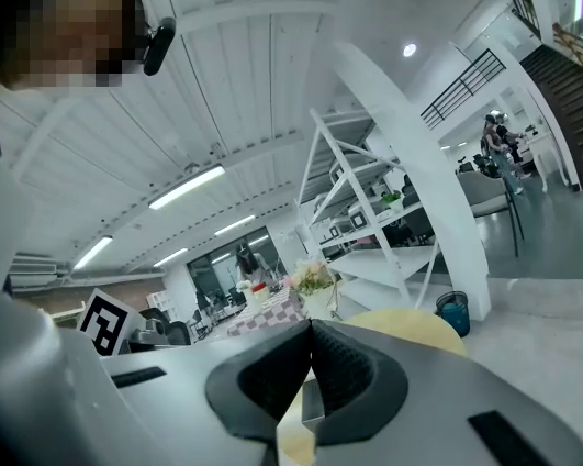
Between pixel (273, 186) and pixel (392, 217), the lens is nearest to pixel (392, 217).
Comparing pixel (428, 307) and pixel (232, 268), the more distant object is pixel (232, 268).
Judging by eye, pixel (276, 211) is 5.29 m from the camera.
Pixel (405, 210) and pixel (249, 323) differ in depth, and the closer of them is pixel (405, 210).
